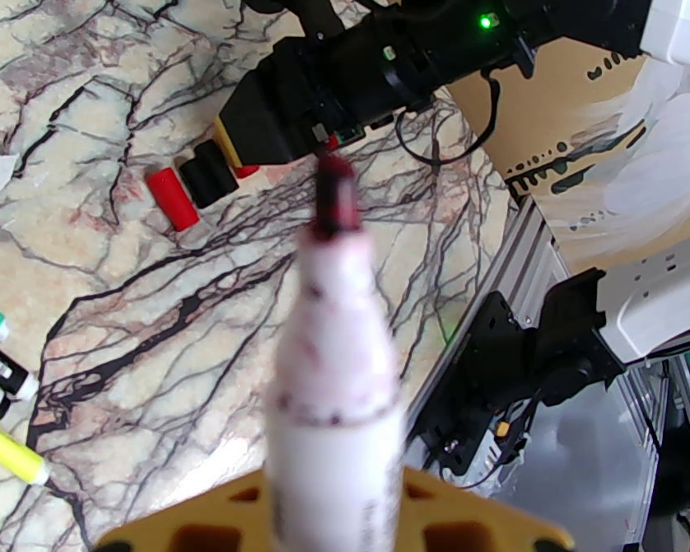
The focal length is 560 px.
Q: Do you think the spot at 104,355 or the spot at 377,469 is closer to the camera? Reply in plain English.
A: The spot at 377,469 sits closer.
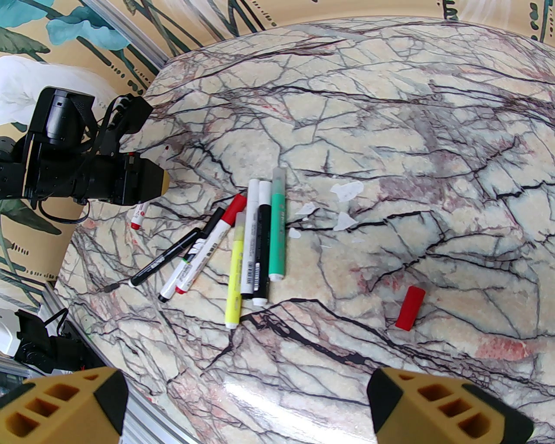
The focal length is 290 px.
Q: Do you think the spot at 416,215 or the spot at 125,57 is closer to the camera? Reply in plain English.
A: The spot at 416,215 sits closer.
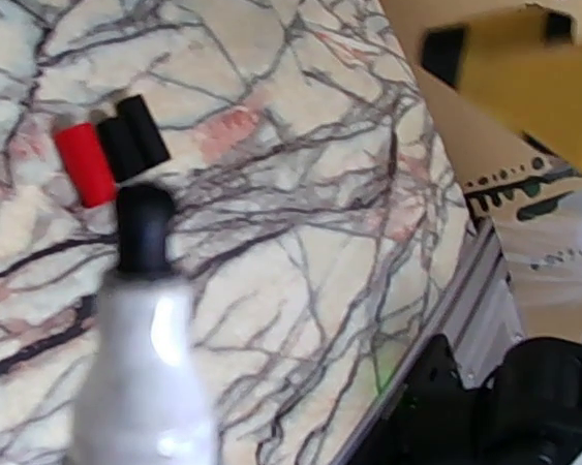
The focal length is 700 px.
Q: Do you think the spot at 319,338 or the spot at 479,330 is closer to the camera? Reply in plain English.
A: The spot at 319,338 sits closer.
